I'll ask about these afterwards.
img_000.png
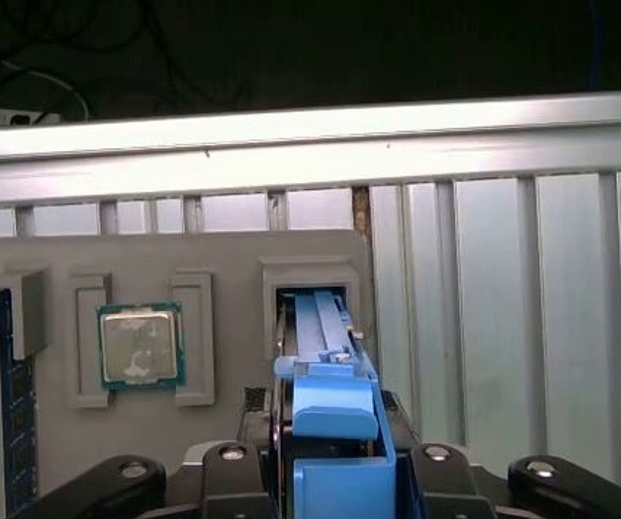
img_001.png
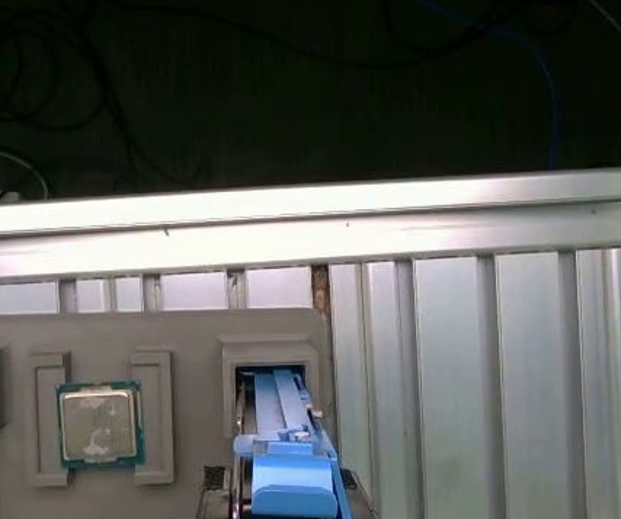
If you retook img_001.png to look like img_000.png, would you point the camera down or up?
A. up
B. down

B

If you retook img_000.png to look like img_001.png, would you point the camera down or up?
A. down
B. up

B

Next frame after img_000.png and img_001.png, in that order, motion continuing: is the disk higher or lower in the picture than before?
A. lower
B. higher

A

